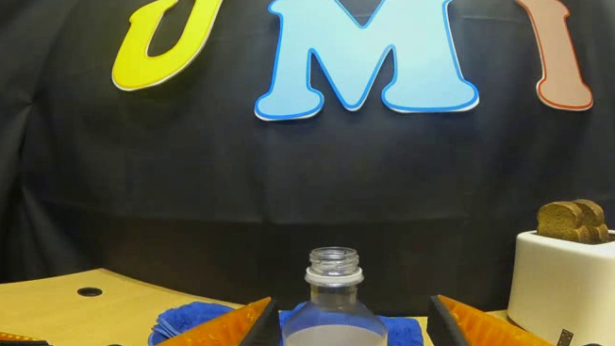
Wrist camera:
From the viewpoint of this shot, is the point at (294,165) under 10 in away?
no
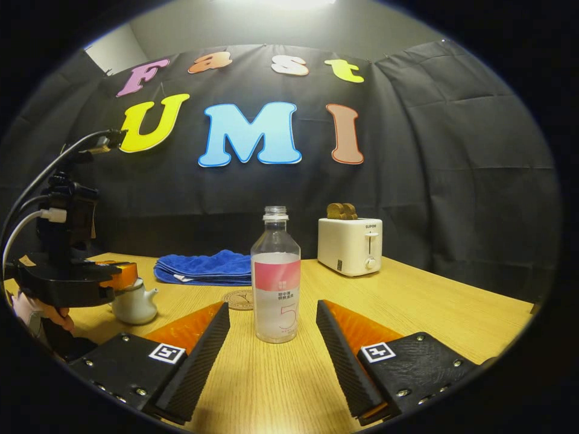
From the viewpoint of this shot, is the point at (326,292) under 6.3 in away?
no
